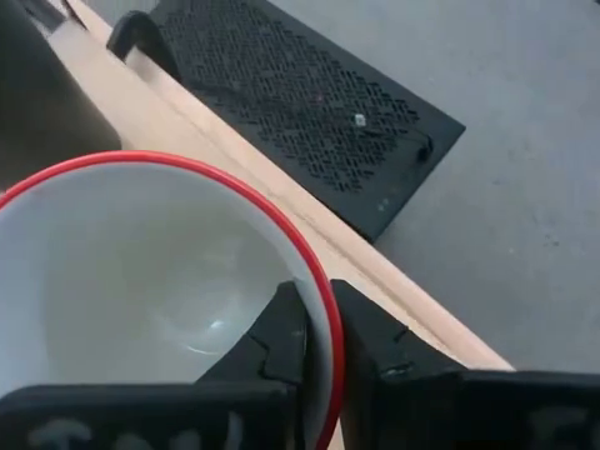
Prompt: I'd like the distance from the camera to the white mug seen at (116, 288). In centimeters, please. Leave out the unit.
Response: 12.5

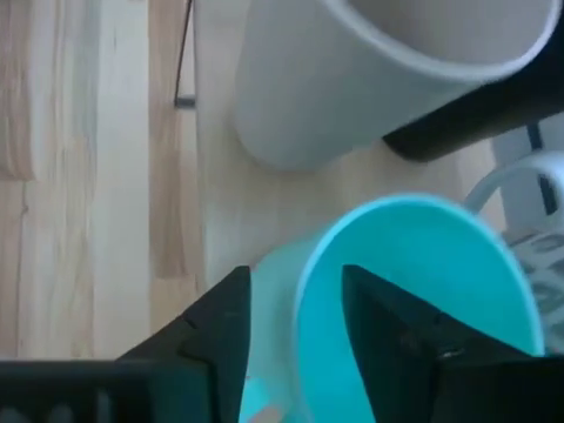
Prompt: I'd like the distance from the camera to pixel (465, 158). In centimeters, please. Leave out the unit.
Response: 25.8

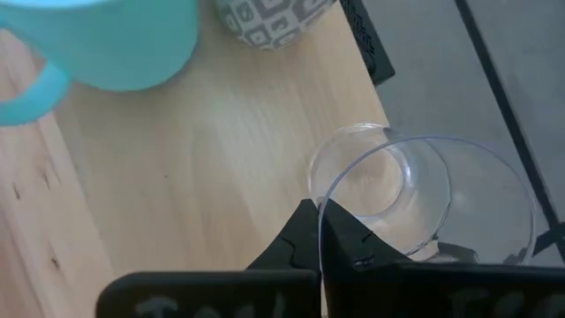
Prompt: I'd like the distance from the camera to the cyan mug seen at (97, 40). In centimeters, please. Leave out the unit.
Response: 10.1

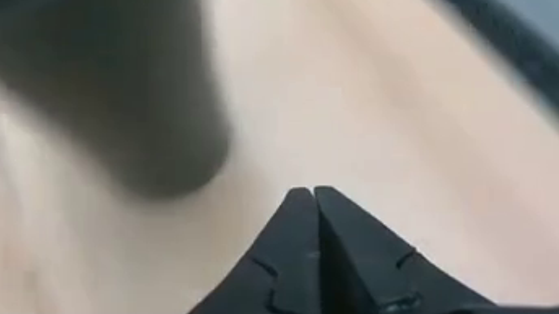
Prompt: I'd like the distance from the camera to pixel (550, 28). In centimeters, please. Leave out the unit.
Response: 143.1

